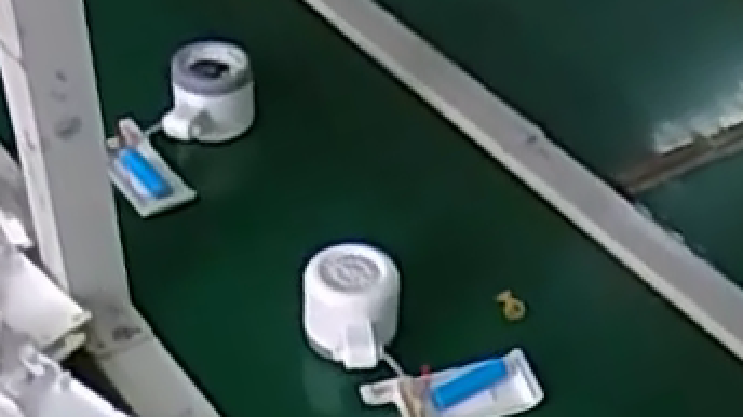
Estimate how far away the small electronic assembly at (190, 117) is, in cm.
95.0
